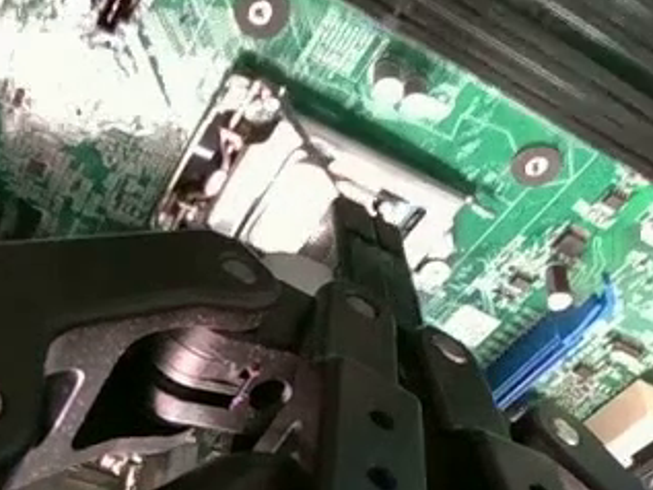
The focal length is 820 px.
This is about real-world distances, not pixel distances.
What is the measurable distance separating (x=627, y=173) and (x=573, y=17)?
0.142 ft

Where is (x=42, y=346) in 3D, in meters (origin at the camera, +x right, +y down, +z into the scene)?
(-0.029, 0.010, 0.082)

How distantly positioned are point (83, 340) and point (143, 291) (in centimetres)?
1.2

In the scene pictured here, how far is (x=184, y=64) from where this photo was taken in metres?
0.176

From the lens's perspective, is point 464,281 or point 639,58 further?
point 464,281

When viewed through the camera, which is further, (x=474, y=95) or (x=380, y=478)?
(x=474, y=95)

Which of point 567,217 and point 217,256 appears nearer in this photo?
point 217,256

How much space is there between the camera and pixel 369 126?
18.5 centimetres

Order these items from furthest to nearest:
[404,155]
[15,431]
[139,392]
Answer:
1. [404,155]
2. [139,392]
3. [15,431]

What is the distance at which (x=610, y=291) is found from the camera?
0.668 feet

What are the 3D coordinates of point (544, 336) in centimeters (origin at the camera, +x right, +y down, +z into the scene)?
(5.8, 2.5, 21.8)

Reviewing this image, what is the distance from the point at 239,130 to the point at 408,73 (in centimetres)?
3.8

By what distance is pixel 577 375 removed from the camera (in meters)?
0.234

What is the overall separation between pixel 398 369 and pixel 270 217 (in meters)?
0.078

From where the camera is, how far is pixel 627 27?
0.169m

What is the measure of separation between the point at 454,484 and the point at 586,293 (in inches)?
4.96

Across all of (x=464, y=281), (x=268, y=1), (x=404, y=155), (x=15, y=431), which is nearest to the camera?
(x=15, y=431)

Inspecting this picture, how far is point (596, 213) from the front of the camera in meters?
0.199

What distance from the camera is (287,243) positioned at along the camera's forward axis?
0.643ft

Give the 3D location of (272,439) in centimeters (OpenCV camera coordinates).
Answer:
(-0.7, 2.5, 10.4)

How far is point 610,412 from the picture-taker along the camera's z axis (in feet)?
0.780

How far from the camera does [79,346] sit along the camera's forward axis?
9.0 cm
